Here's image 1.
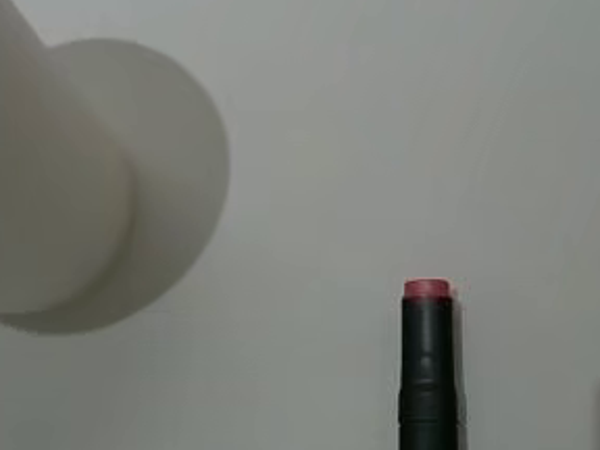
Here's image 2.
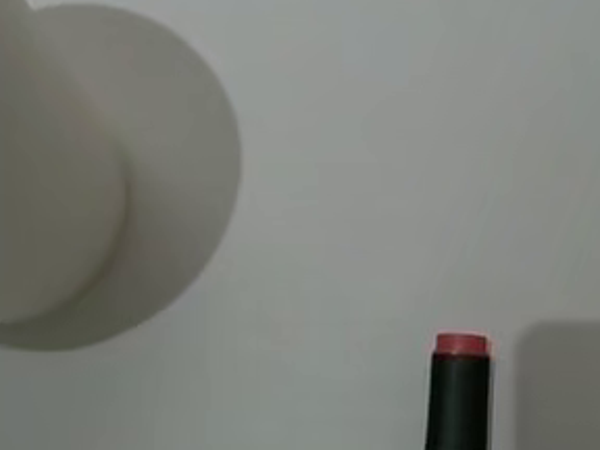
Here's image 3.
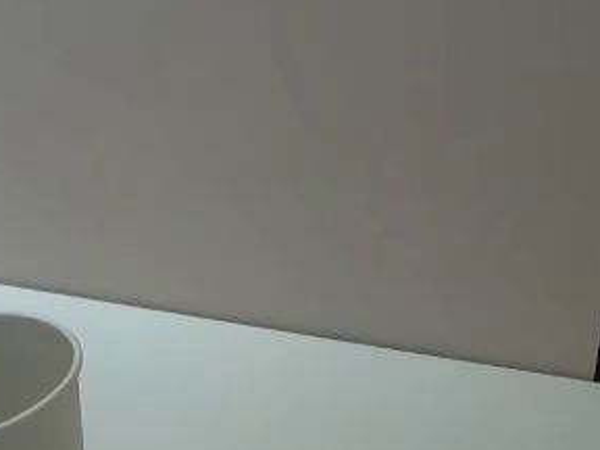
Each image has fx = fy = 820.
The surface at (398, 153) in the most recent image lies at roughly 453 millimetres from the camera.
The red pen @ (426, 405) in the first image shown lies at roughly 196 millimetres from the camera.
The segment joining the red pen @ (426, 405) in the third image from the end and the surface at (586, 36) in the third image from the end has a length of 121 millimetres.
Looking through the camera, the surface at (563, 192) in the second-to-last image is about 203 millimetres away.
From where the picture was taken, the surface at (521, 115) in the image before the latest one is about 210 millimetres away.
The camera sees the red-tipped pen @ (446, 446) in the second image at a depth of 174 millimetres.
